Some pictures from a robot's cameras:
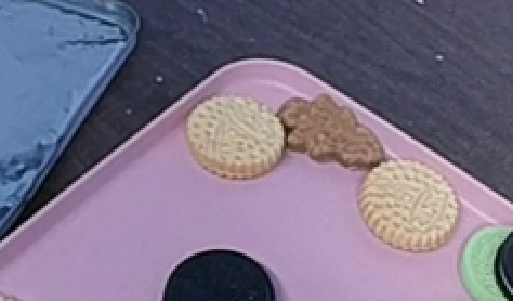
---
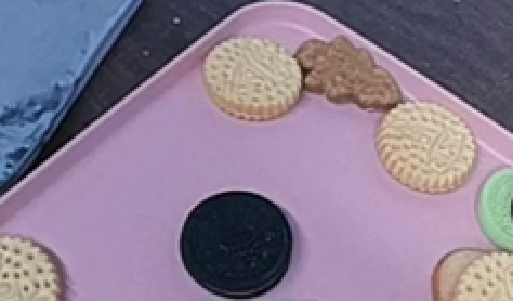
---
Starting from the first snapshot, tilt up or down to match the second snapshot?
Down

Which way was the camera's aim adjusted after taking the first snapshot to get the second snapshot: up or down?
Down

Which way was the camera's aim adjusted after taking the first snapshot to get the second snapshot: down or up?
Down

